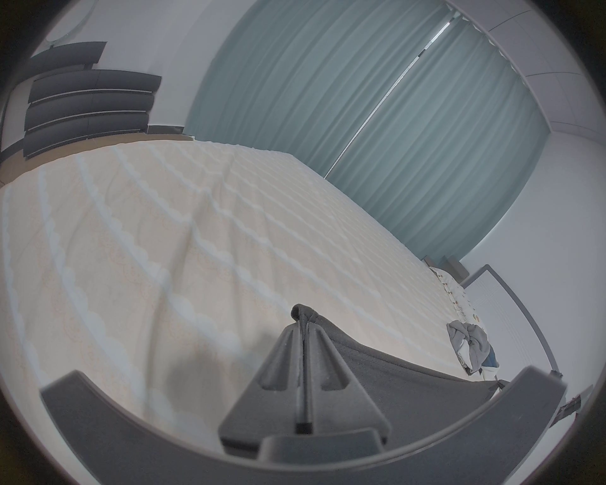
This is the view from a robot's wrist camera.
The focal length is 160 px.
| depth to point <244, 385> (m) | 0.11 |
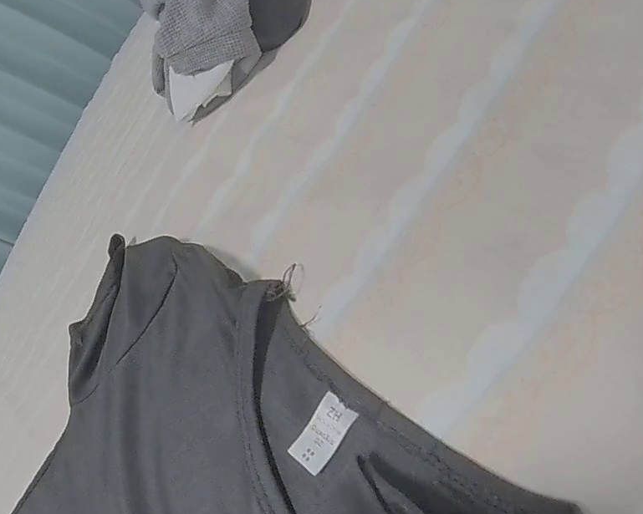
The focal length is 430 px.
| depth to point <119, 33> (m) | 1.35 |
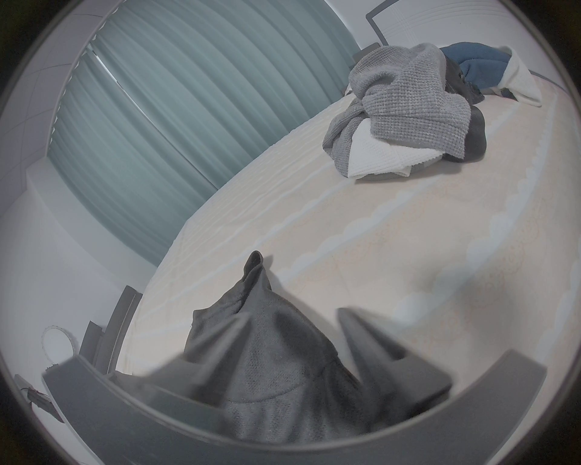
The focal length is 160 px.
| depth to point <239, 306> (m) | 0.11 |
